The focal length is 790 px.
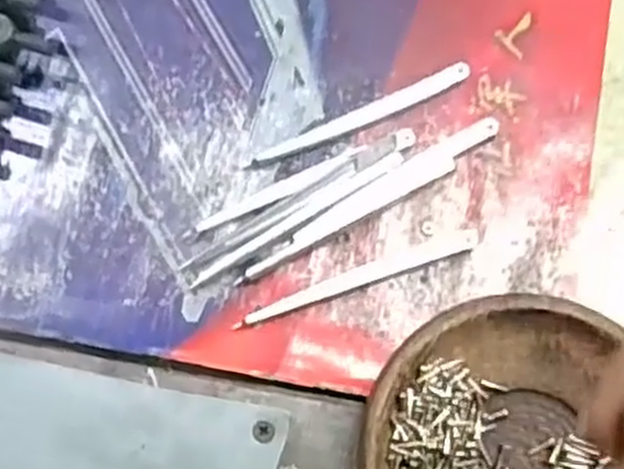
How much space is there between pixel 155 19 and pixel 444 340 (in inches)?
6.84

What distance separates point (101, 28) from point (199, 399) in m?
0.157

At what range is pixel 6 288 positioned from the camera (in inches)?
11.50

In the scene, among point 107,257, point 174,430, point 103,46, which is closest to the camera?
point 174,430

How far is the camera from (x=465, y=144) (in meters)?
0.314

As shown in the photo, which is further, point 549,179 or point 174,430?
point 549,179

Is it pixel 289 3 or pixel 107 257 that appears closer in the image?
pixel 107 257

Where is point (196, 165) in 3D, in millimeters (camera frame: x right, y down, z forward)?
(-45, -25, 312)

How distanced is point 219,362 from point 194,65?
4.73 inches

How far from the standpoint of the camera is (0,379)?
10.89 inches

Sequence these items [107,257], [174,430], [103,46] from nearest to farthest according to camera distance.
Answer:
[174,430], [107,257], [103,46]

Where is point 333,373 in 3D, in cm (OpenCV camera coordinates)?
(0.7, 5.1, 28.4)

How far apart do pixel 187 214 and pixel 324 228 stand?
0.052 meters

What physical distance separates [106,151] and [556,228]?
0.175 metres

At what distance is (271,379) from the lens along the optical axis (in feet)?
0.925

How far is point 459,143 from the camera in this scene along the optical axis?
314 millimetres

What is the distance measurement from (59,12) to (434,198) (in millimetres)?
168

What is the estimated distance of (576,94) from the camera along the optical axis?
322 mm

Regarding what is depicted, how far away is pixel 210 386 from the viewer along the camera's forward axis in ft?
0.936

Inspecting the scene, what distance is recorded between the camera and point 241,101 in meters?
0.320

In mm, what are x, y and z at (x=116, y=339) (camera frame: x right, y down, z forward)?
(-72, 39, 287)

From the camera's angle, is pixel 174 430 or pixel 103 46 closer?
pixel 174 430

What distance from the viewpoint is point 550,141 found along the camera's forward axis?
1.038 feet
